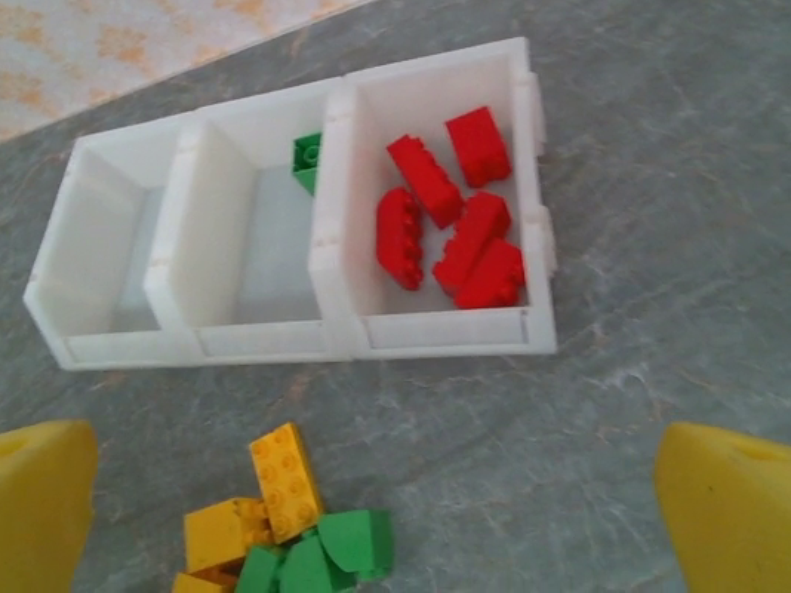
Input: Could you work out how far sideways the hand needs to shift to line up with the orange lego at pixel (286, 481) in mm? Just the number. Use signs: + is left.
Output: 56
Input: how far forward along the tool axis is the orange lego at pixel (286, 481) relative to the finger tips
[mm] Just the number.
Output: 185
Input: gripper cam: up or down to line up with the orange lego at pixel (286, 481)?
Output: down
